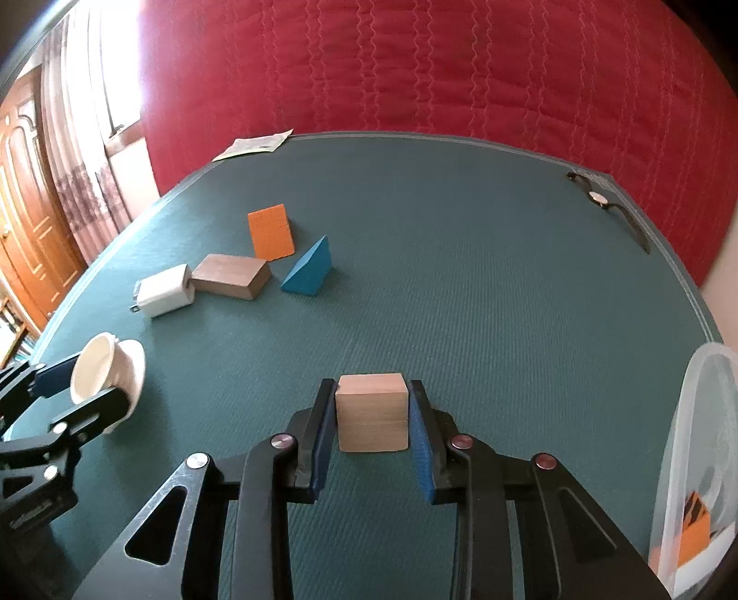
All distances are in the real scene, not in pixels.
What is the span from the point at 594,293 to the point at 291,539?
24.4 centimetres

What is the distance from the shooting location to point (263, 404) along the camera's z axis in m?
0.130

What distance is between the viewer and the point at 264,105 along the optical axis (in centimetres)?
45.2

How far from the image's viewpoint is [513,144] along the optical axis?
1.319ft

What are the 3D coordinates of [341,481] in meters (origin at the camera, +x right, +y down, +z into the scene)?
(-0.012, 0.072, 0.105)

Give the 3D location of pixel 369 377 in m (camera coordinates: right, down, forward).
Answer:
(0.000, 0.029, 0.123)

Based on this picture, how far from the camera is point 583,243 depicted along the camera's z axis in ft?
0.677

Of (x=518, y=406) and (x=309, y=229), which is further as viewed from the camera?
(x=309, y=229)

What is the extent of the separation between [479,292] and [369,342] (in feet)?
0.256

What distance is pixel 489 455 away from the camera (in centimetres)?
7.0

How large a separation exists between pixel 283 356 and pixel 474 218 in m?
0.194

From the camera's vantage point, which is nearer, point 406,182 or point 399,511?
point 399,511

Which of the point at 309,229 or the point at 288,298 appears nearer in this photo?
the point at 288,298

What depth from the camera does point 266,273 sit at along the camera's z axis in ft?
0.612

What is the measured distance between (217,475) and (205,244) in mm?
230

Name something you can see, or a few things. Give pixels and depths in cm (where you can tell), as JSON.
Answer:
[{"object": "paper leaflet", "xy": [256, 143], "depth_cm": 44.1}, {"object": "clear plastic bin", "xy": [692, 462]}, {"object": "light wooden block", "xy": [372, 411], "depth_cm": 11.1}, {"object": "wristwatch", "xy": [604, 203]}]

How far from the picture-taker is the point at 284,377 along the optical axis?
14.0cm

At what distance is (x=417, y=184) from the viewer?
278 mm
